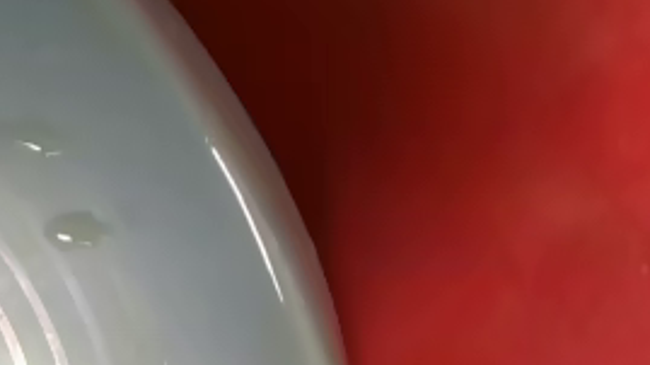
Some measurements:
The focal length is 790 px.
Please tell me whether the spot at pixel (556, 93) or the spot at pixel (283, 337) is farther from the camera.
the spot at pixel (283, 337)
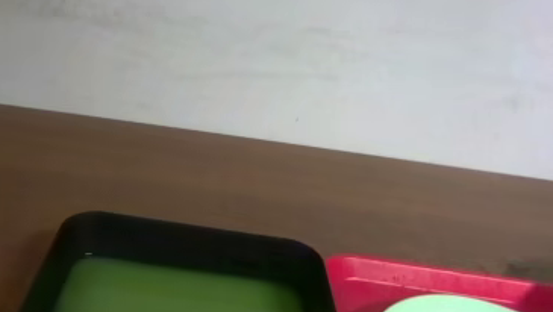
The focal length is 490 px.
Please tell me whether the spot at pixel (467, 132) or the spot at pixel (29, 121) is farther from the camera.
the spot at pixel (467, 132)
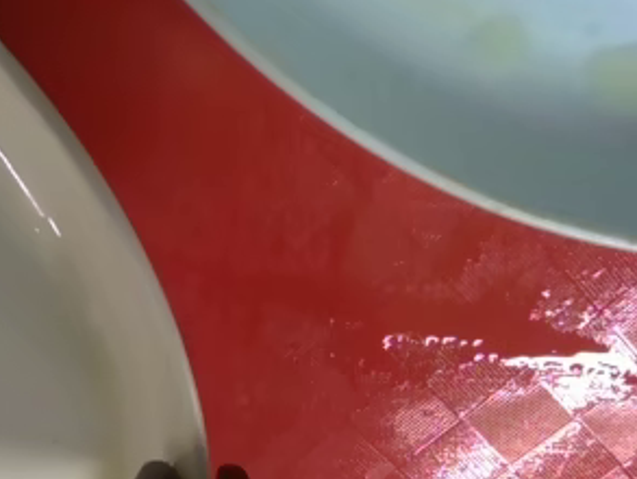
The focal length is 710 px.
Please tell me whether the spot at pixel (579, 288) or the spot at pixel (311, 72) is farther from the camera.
the spot at pixel (579, 288)
